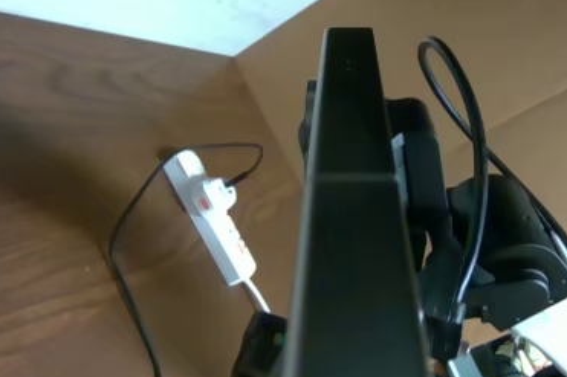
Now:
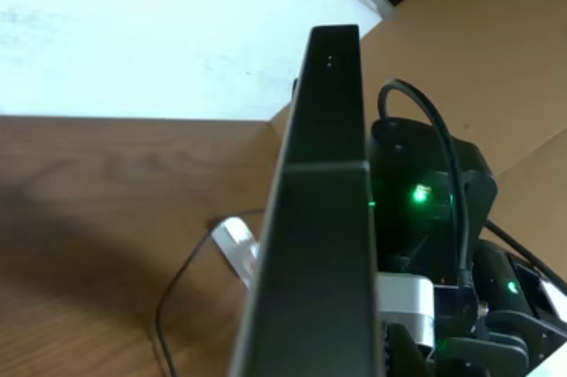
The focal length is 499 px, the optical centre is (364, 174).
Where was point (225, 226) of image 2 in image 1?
[178, 159]
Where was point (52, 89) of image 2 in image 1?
out of view
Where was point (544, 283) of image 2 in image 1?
moved
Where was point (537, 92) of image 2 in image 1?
[510, 67]
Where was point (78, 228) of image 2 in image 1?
[18, 137]
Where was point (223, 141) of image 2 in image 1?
[184, 69]
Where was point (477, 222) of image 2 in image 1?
moved
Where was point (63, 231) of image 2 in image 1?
[0, 138]
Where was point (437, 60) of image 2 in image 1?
[417, 19]
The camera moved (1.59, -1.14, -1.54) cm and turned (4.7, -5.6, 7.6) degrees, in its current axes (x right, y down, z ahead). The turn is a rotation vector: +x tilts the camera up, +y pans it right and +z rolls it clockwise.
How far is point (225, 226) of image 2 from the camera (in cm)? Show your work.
In image 1: (178, 159)
Lens distortion: small
Without the rotation = (178, 159) rotated by (-4.7, 5.6, -7.6) degrees = (234, 221)
Shift in x = 234 − 225 = 9 px, too small to triangulate
Depth by eye ≈ 73.9 cm
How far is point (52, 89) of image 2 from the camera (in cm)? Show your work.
In image 1: out of view, so can't triangulate
Depth by eye ≈ 58.3 cm
